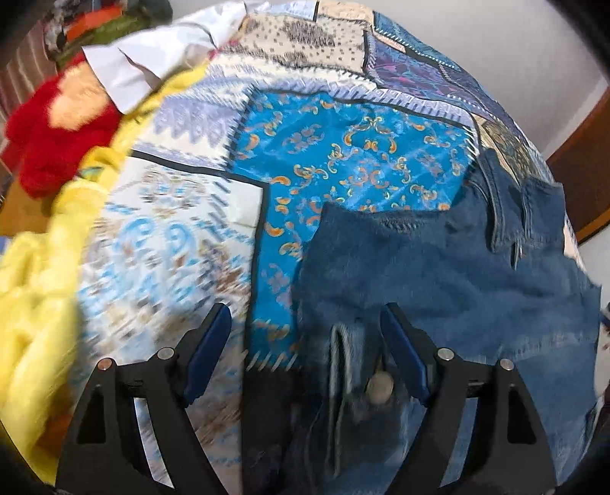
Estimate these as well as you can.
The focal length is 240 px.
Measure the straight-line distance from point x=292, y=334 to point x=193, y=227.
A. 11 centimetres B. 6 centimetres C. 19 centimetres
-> A. 11 centimetres
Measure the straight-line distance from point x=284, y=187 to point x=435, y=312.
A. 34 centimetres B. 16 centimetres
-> B. 16 centimetres
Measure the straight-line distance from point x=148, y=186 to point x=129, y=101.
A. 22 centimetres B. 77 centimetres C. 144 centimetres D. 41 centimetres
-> A. 22 centimetres
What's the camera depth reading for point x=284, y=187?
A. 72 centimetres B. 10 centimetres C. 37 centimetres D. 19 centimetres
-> D. 19 centimetres
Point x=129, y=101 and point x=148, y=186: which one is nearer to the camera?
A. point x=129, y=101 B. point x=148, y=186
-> B. point x=148, y=186
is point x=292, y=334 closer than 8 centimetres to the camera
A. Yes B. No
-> B. No
